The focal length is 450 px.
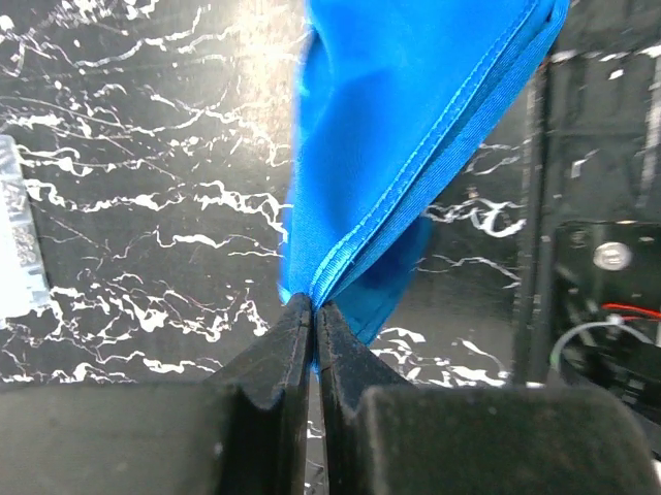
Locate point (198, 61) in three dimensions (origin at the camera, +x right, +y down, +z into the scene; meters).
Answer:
(-0.117, -0.165, 0.392)

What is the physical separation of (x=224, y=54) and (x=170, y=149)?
0.101 m

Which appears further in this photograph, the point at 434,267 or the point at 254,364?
the point at 434,267

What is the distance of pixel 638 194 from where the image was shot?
0.306 m

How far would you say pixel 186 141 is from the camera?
412 millimetres

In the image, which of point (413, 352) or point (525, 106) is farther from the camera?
point (413, 352)

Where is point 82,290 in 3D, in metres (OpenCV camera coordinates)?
(-0.279, 0.048, 0.493)

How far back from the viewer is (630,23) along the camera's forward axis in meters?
0.290

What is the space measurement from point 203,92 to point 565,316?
13.73 inches

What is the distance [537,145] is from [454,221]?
0.256 ft

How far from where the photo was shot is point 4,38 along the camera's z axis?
46.1 centimetres

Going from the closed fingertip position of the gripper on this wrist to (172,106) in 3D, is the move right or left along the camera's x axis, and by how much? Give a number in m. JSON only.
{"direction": "left", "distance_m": 0.140}

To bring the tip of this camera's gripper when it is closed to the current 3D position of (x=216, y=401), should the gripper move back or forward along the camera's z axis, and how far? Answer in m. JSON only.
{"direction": "back", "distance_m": 0.113}

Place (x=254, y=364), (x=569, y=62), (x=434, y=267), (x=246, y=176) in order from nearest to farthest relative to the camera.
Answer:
(x=254, y=364)
(x=569, y=62)
(x=434, y=267)
(x=246, y=176)

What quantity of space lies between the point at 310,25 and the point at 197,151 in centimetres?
14.9

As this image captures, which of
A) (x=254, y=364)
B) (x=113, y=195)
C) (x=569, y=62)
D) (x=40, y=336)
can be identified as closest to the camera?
(x=254, y=364)

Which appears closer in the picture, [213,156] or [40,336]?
[213,156]

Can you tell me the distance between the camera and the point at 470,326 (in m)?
0.360

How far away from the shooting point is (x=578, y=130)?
12.23 inches

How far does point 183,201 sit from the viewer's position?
426 millimetres

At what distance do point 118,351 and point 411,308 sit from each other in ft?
1.099

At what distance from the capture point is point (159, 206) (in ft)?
1.430

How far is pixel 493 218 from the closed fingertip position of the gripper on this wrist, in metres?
0.232

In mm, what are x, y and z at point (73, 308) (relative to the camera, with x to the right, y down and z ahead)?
(-295, 71, 503)

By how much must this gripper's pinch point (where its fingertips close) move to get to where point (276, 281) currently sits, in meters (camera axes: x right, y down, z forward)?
(-0.044, 0.012, 0.261)

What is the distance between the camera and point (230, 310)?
43.2cm

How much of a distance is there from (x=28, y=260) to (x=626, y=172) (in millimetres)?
573
